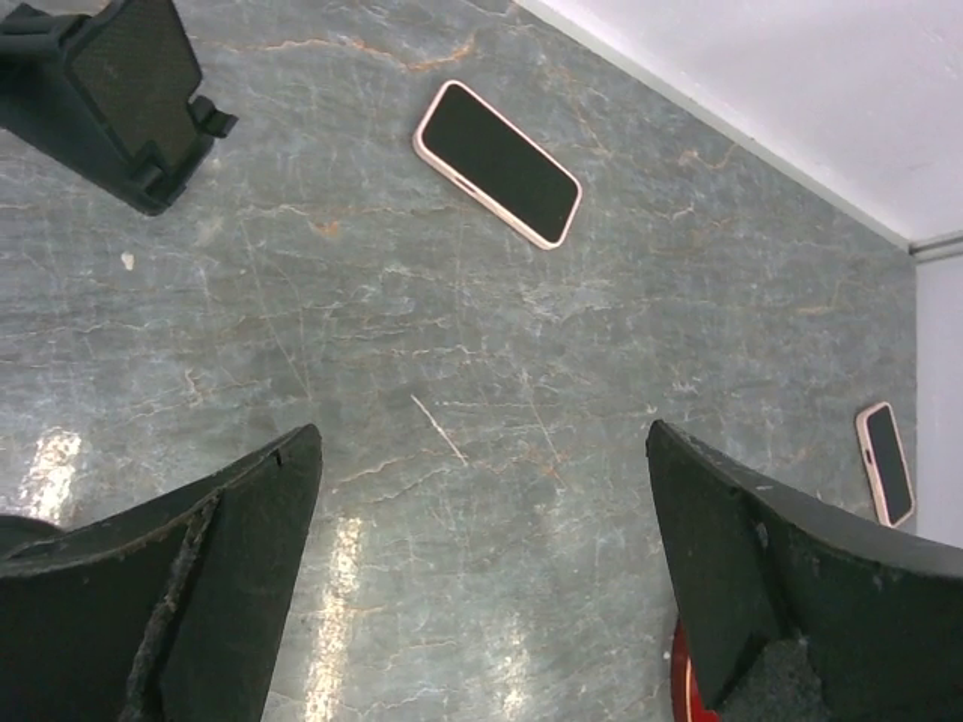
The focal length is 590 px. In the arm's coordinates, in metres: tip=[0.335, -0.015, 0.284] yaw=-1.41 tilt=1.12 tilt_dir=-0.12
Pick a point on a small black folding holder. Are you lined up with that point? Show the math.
Small black folding holder: pixel (98, 89)
Spot straight below the gripper: (277, 452)
Offset right in the picture ≈ -0.106 m
Offset up in the picture ≈ 0.162 m
Picture right, in the arm's axes = (cos(yaw), sin(yaw)) = (cos(-1.41), sin(-1.41)) = (0.160, -0.987)
Picture up, in the arm's axes = (-sin(yaw), cos(yaw)) = (0.987, 0.160)
Move = offset right × picture right + offset up × picture up = -0.106 × (0.160, -0.987) + 0.162 × (0.987, 0.160) = (0.143, 0.131) m
New position = tip + move = (0.335, -0.015) + (0.143, 0.131) = (0.478, 0.116) m
Length of the move = √(0.143² + 0.131²) = 0.194 m
Lined up (within 0.02 m)? 0.194 ≥ 0.02, so no
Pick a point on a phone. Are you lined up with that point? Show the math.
Phone: pixel (467, 139)
Spot straight below the gripper: (277, 452)
Offset right in the picture ≈ 0.128 m
Offset up in the picture ≈ 0.248 m
Picture right, in the arm's axes = (cos(yaw), sin(yaw)) = (cos(-1.41), sin(-1.41)) = (0.160, -0.987)
Picture up, in the arm's axes = (-sin(yaw), cos(yaw)) = (0.987, 0.160)
Move = offset right × picture right + offset up × picture up = 0.128 × (0.160, -0.987) + 0.248 × (0.987, 0.160) = (0.265, -0.087) m
New position = tip + move = (0.335, -0.015) + (0.265, -0.087) = (0.600, -0.102) m
Length of the move = √(0.265² + (-0.087)²) = 0.279 m
Lined up (within 0.02 m)? 0.279 ≥ 0.02, so no
